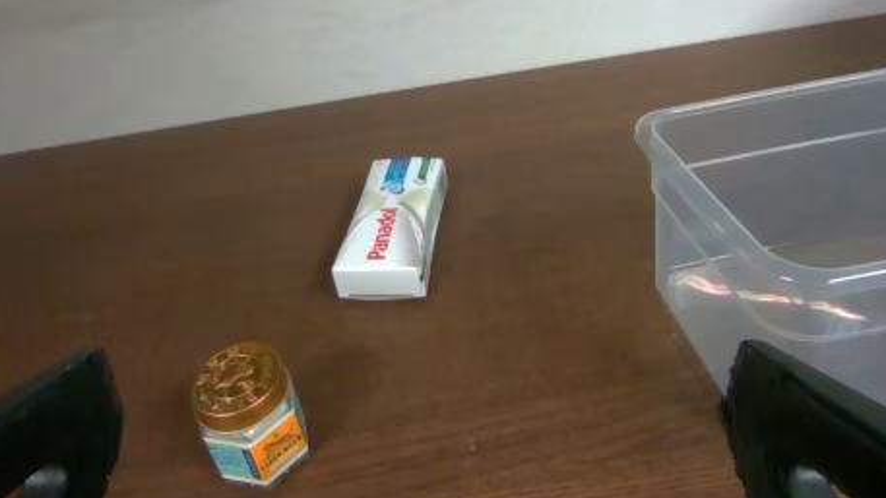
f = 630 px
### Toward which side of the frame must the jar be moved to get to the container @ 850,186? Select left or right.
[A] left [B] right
[B] right

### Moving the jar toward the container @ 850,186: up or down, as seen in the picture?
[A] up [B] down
[A] up

